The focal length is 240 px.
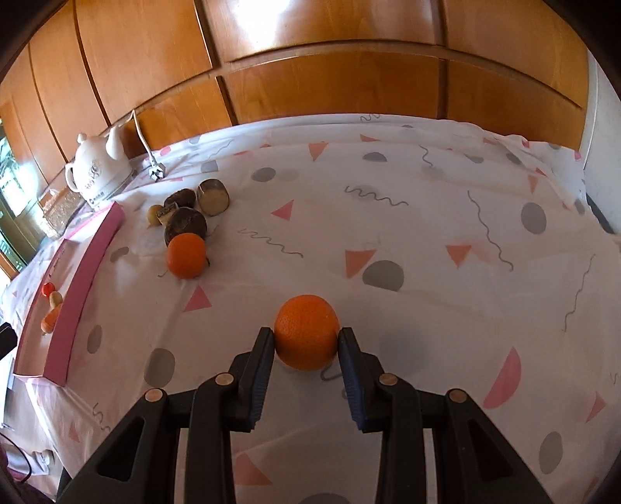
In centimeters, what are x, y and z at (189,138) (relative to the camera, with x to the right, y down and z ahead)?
(-25.5, -29.0, 42.0)

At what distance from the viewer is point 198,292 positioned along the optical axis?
0.597 feet

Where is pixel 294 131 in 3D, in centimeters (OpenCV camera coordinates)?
(-1.7, -22.8, 34.2)

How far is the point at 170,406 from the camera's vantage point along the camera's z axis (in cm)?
6.4

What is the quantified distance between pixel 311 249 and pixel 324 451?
14.6 cm

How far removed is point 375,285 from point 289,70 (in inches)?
14.96

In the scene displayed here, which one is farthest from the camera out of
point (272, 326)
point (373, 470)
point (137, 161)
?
point (137, 161)

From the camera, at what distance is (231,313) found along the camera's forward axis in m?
0.165

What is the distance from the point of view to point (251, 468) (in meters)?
0.093

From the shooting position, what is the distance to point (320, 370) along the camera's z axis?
0.131m

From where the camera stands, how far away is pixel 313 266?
18.0 cm

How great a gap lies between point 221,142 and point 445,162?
14.81 inches

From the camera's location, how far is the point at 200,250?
0.183 metres

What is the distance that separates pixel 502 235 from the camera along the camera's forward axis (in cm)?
15.5

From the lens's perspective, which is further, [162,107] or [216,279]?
[162,107]

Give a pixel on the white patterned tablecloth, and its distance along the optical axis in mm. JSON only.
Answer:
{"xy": [407, 216], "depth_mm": 199}

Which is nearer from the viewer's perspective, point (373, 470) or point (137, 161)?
point (373, 470)

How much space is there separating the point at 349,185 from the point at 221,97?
33.4 cm
